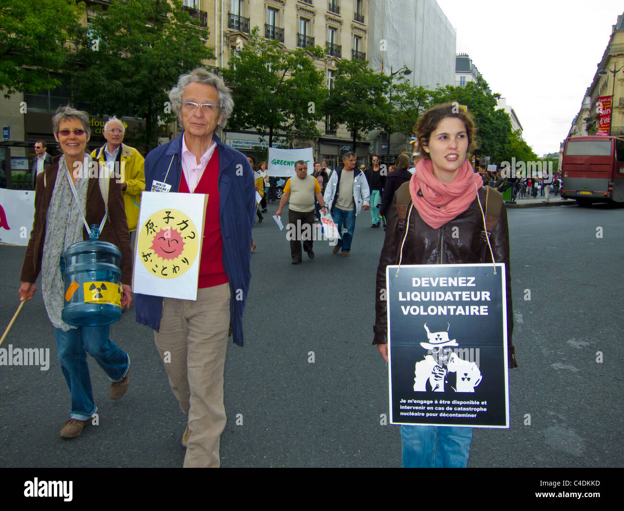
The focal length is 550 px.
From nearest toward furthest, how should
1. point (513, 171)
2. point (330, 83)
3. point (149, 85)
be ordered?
point (149, 85) < point (513, 171) < point (330, 83)

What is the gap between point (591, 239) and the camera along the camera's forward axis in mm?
12773

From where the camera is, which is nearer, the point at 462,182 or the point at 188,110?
the point at 462,182

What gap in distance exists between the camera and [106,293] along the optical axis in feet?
9.72

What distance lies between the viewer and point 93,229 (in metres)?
3.23

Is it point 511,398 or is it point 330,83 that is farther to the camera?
point 330,83

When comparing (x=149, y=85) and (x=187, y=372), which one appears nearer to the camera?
(x=187, y=372)

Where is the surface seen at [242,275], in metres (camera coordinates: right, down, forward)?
(-0.36, 0.10, 2.88)

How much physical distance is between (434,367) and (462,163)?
2.90 ft

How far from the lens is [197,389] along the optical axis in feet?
8.90

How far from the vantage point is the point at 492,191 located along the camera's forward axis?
240cm

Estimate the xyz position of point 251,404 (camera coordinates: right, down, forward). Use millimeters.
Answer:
(-406, 997, 3695)

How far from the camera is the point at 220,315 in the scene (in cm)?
279

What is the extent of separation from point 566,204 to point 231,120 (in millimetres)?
19357

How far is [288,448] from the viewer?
10.2 ft

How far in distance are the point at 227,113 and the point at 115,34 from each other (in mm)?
24009

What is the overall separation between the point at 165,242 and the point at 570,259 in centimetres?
891

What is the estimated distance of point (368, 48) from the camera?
4316 cm

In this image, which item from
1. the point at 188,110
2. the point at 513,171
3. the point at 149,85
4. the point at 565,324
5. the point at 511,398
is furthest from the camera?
the point at 513,171

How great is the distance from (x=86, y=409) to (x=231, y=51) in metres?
33.4

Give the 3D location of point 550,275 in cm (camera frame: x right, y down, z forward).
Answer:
(358, 30, 831)

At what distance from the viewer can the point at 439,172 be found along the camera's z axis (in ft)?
7.96

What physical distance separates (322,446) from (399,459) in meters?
0.43
